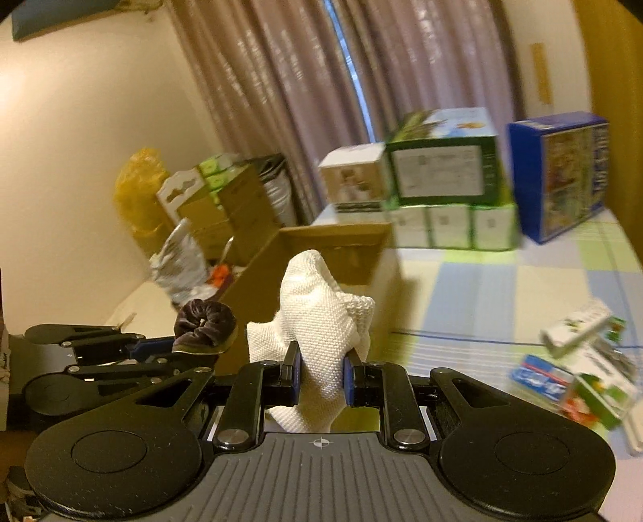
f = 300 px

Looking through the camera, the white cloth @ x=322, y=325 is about 129 millimeters away.
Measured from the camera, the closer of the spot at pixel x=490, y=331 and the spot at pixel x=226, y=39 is the spot at pixel x=490, y=331.
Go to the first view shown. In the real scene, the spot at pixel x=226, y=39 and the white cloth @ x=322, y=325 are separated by 1974 millimeters, point to point.
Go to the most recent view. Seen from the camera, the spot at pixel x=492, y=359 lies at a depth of 356 millimeters.
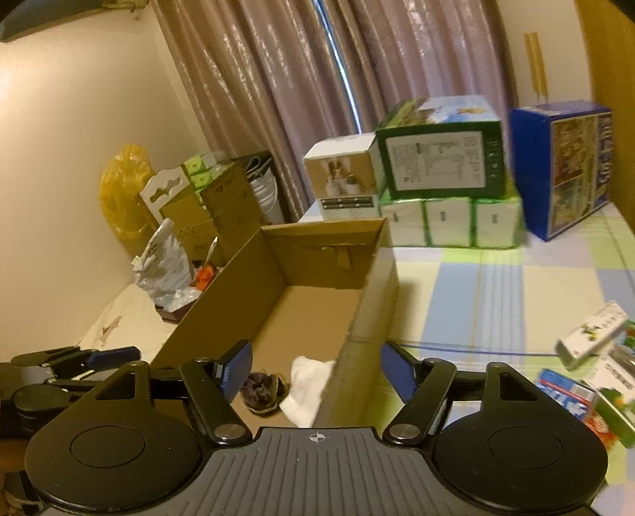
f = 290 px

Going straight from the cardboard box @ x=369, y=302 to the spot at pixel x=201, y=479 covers 275 millimeters.
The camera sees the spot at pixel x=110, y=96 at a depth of 1193 millimeters.
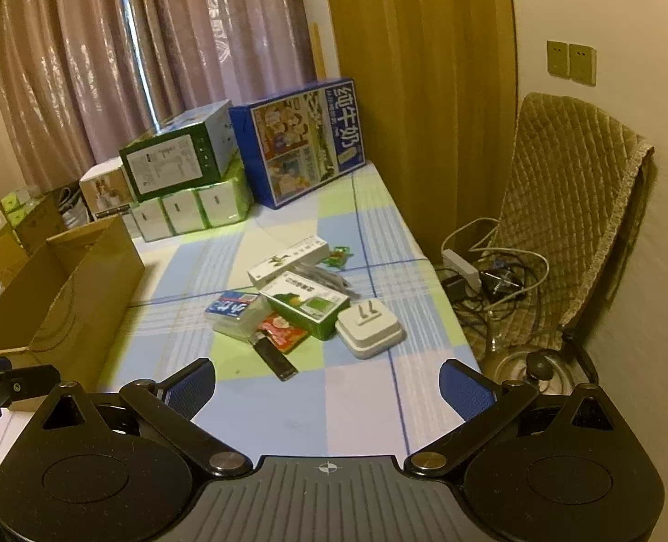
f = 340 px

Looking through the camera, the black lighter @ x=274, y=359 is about 393 millimeters away.
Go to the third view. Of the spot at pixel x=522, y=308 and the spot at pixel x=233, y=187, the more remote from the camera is the spot at pixel x=522, y=308.
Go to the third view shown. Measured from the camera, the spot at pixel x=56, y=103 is 1232 millimeters away.
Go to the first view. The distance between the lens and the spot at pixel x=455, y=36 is 953 millimeters.
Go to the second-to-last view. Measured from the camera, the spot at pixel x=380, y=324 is 355 millimeters away.
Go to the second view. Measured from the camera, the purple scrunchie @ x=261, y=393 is 344 millimeters away.
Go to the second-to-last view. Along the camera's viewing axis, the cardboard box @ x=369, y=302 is 305 millimeters out.
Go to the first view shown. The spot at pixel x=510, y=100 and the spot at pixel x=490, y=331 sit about 1291 millimeters from each other.
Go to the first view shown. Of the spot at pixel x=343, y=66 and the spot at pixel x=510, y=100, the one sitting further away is the spot at pixel x=343, y=66.
